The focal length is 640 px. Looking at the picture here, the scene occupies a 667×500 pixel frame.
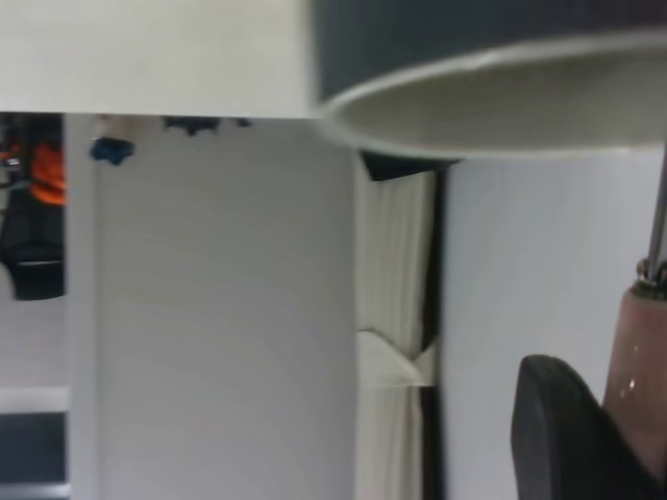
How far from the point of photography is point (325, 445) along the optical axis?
1.39m

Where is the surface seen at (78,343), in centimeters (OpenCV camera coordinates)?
(-54.4, 17.8, 133.8)

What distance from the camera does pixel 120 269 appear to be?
4.427 feet

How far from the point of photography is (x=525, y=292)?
0.82 m

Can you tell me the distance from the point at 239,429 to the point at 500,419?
655 millimetres

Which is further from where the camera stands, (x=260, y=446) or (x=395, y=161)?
(x=260, y=446)

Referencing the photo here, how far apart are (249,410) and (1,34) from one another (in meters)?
1.09

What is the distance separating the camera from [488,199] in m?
0.96

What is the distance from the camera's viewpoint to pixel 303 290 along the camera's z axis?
4.549ft

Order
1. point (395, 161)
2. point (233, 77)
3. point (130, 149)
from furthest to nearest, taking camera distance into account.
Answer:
1. point (130, 149)
2. point (395, 161)
3. point (233, 77)

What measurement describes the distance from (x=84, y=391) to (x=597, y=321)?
41.66 inches

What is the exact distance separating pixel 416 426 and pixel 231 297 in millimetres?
482

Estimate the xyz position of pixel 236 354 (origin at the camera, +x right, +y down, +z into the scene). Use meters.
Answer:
(-0.224, 0.208, 1.368)

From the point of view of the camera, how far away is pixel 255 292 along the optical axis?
4.512 ft

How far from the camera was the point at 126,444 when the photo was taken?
1.33m

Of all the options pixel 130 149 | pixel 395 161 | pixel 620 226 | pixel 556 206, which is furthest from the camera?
pixel 130 149

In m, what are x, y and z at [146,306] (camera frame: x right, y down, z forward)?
(-0.409, 0.104, 1.351)

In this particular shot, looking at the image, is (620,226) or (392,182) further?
(392,182)

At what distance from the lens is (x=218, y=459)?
4.444 ft

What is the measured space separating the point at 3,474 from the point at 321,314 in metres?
4.18

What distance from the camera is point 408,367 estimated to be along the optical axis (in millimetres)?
1152

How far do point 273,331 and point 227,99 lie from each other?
0.90 m

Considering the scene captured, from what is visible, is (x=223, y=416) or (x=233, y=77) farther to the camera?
(x=223, y=416)
